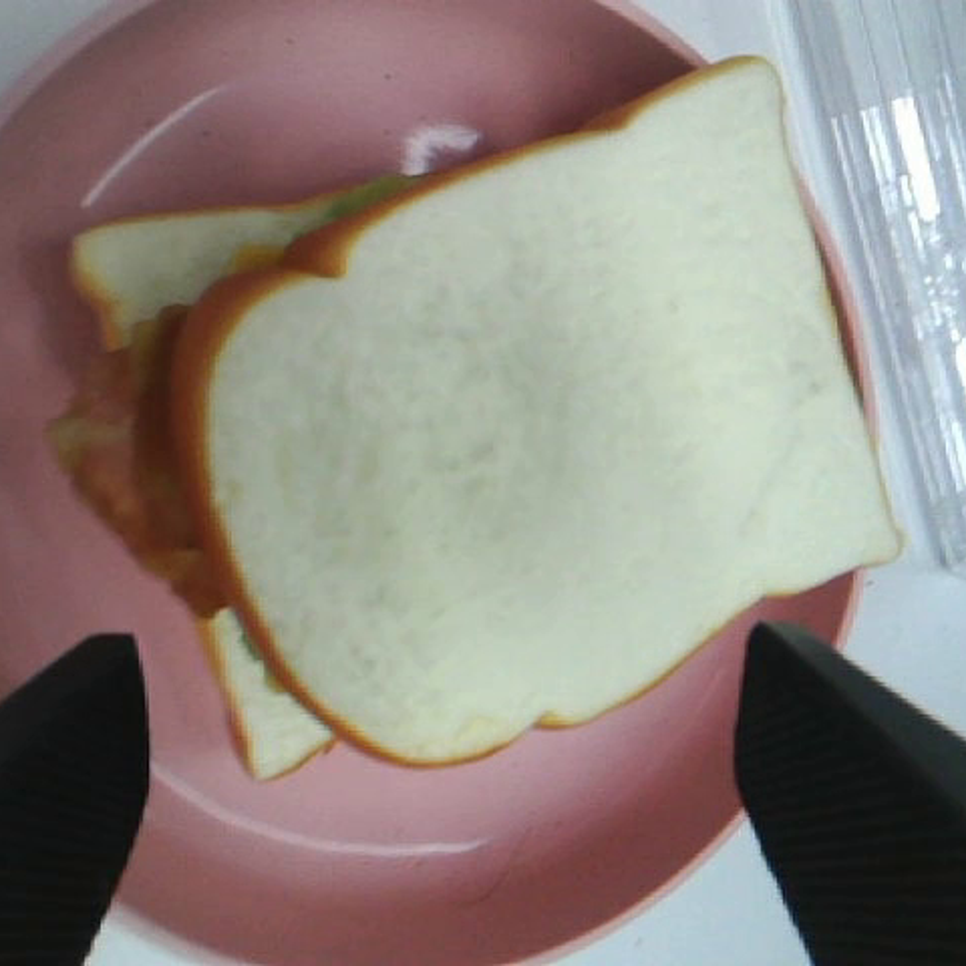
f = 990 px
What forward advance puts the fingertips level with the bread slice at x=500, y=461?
~57 mm
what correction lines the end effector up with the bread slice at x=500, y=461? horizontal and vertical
right by 11 mm and up by 8 mm
